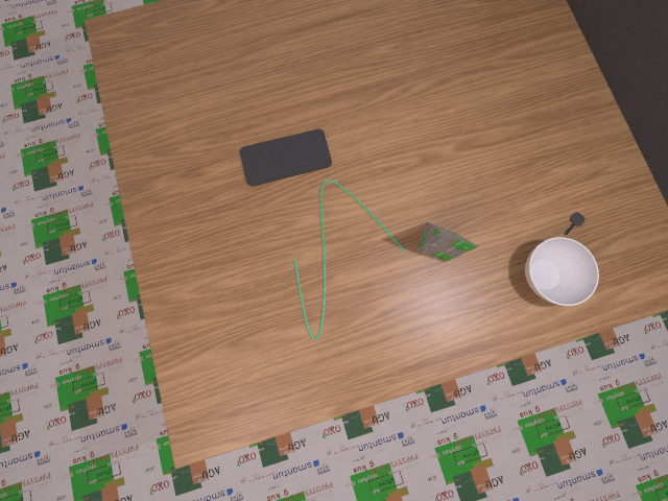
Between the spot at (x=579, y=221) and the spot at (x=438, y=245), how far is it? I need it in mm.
287 mm
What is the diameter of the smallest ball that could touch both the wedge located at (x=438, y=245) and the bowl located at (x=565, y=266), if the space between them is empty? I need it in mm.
109 mm
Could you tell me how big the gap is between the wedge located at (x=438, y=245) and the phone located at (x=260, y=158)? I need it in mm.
198 mm
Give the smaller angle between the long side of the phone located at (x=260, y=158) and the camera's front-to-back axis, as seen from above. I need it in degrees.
77 degrees
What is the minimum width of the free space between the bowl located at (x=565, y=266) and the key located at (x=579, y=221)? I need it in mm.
43 mm
